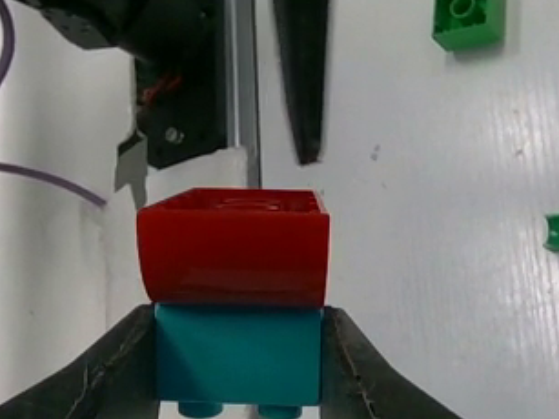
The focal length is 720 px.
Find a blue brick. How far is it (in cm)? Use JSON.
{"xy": [221, 354], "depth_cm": 13.2}
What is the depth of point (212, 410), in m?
0.141
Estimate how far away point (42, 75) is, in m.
0.669
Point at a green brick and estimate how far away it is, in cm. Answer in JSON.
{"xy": [467, 4], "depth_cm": 37.9}
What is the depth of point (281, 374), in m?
0.133
